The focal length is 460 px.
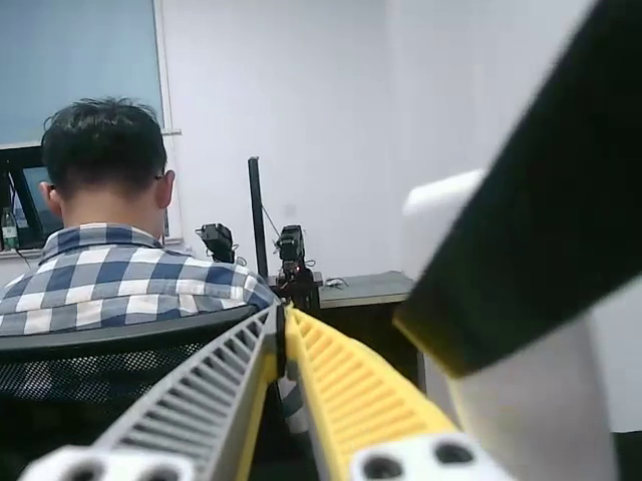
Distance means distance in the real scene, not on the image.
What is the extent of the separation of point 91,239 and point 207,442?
619mm

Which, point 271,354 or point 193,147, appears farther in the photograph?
point 193,147

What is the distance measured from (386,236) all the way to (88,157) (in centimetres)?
153.4

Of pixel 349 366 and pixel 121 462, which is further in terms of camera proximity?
pixel 349 366

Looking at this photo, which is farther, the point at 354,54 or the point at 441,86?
the point at 354,54

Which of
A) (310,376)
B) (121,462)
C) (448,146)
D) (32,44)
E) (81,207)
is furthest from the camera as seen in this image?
(32,44)

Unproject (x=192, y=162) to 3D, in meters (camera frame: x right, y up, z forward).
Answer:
(-0.516, 0.314, 2.000)

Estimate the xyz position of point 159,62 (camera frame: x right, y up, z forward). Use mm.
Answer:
(-640, 734, 1956)

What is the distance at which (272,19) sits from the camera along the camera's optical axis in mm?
1960

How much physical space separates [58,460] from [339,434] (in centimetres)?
4.5

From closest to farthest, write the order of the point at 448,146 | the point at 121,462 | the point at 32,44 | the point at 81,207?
1. the point at 121,462
2. the point at 81,207
3. the point at 448,146
4. the point at 32,44

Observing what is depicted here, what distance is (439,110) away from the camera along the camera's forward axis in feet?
5.594

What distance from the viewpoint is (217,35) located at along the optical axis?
1959 millimetres

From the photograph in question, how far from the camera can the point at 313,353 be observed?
4.22 inches

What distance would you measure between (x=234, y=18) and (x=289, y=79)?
0.346 m

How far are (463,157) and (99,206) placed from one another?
1.276 m

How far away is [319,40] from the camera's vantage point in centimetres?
196.8

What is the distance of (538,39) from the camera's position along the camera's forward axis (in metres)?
1.267

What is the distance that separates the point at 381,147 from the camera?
2.005 m

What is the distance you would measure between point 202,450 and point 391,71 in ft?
6.918

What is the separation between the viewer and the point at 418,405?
0.282 ft

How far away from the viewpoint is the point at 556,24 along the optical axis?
3.951ft

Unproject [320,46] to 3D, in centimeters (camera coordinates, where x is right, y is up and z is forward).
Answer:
(4.5, 80.9, 197.0)
